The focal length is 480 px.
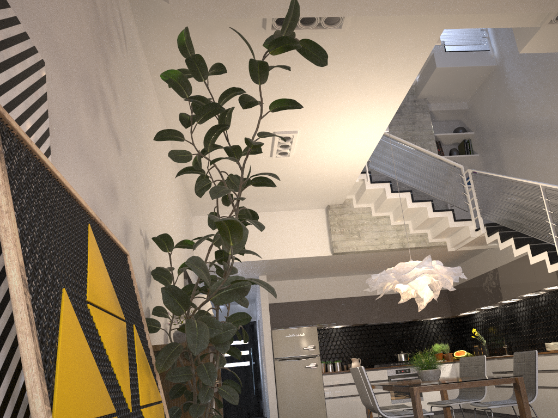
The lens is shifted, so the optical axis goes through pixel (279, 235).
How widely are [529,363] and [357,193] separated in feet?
12.9

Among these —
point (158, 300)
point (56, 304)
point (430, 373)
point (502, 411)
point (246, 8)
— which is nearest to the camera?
point (56, 304)

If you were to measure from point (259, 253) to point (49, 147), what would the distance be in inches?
249

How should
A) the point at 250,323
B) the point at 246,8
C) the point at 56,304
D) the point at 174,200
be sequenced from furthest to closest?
the point at 250,323 → the point at 174,200 → the point at 246,8 → the point at 56,304

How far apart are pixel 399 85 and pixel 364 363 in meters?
6.05

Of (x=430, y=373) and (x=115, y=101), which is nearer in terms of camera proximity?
(x=115, y=101)

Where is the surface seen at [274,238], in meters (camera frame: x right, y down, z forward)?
(-0.07, 0.05, 7.95)

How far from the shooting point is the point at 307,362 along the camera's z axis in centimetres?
856

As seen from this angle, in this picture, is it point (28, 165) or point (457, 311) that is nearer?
point (28, 165)

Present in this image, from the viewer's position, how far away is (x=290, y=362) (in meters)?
8.53

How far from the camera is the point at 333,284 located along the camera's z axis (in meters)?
9.73

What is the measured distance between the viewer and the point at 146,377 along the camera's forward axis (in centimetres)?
209

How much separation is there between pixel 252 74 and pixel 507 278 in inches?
245

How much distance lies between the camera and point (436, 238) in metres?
7.93

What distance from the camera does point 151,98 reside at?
13.9 ft

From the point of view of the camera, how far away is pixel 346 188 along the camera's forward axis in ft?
24.1

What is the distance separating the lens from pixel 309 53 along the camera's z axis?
2.78 metres

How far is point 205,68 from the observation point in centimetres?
327

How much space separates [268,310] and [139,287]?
19.2 feet

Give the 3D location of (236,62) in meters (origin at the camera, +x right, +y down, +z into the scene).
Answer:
(-0.37, -1.51, 4.21)

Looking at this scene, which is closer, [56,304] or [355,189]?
[56,304]

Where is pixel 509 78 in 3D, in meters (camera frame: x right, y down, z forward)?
(3.64, -2.49, 7.62)

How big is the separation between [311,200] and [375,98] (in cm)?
292
